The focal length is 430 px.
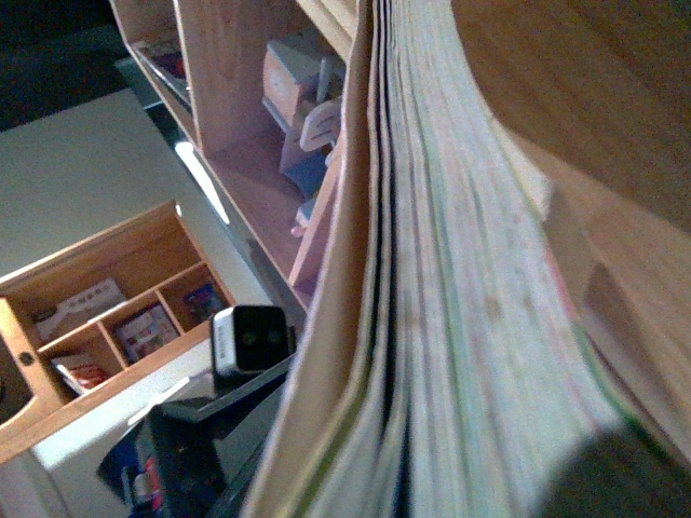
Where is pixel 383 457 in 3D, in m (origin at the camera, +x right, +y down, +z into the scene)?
(0.008, 0.038, 0.085)

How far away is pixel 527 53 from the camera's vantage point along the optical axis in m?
0.33

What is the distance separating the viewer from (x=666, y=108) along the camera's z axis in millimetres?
349

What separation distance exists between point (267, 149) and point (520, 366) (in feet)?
2.99

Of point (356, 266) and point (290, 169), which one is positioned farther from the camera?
point (290, 169)

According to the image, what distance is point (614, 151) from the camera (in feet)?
1.04

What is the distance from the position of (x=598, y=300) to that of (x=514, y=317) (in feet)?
0.73

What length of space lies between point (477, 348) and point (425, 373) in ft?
0.04

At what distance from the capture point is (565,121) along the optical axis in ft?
1.04

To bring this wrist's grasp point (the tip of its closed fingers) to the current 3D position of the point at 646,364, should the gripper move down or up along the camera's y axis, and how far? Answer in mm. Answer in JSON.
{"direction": "down", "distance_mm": 40}

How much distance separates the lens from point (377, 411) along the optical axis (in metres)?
0.09

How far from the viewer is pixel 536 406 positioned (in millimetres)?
83

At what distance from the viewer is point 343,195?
0.349ft

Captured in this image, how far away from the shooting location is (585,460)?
0.08 metres

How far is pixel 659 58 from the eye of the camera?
0.37 metres

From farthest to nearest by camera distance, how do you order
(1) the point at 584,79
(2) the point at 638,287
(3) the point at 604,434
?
(1) the point at 584,79 > (2) the point at 638,287 > (3) the point at 604,434

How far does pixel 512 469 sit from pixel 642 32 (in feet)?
1.46

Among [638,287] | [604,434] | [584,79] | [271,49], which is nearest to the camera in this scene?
[604,434]

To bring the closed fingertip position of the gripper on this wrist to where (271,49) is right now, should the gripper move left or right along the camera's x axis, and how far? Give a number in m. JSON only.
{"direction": "left", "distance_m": 0.104}

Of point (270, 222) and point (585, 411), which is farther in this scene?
point (270, 222)

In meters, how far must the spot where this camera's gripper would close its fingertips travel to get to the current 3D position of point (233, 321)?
0.17

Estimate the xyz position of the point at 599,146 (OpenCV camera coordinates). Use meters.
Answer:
(0.189, -0.088, 0.316)

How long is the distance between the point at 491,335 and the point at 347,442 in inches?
1.42

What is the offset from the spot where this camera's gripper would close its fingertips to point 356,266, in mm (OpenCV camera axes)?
(-5, -22, 0)

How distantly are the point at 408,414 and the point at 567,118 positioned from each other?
30.9 cm

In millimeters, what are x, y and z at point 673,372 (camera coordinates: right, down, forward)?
(205, 68, 266)

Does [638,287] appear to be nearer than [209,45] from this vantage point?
Yes
